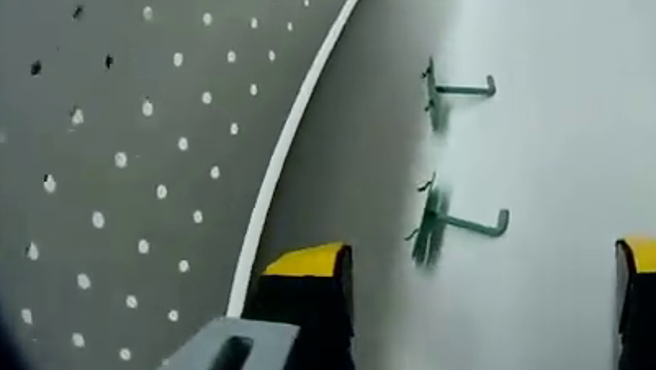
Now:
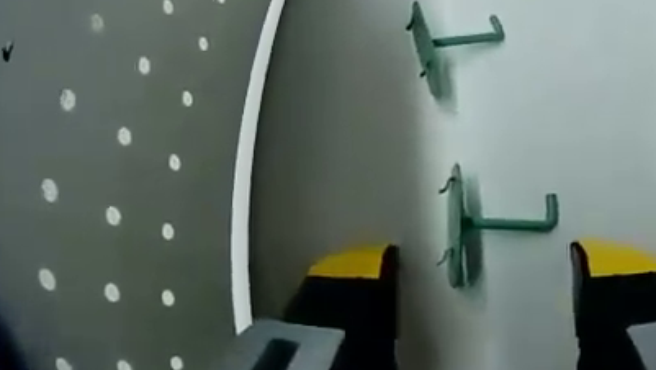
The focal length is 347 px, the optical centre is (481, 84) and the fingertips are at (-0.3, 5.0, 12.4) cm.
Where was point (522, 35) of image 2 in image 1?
[511, 92]
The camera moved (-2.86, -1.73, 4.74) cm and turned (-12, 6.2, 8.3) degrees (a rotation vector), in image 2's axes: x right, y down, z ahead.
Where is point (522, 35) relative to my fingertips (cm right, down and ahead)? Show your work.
Same point in image 1: (511, 92)
Lens distortion: small
Without the rotation = (511, 92) rotated by (12, -6.2, -8.3) degrees = (469, 17)
Shift in x = 469 - 522 = -53 px
Pixels from centre = 469 - 481 = -12 px
Depth = (focal length · move right - pixels from centre · move ahead) / shift = (347 · (-2.86) - (-12) · 4.74) / (-53) = (-992.42 - (-56.88)) / (-53) = -935.54 / (-53) = 17.7 cm
Right of the camera = (x - centre x) · depth / focal length = (522 - 481) · 17.7 / 347 = 2.1 cm
Down from the camera = (y - centre y) · depth / focal length = (35 - 84) · 17.7 / 347 = -2.5 cm
From the fingertips = (right, down, depth) - fingertips = (2.1, -2.5, 17.7) - (-0.3, 5.0, 12.4) = (2.4, -7.5, 5.3) cm
Between the fingers? no
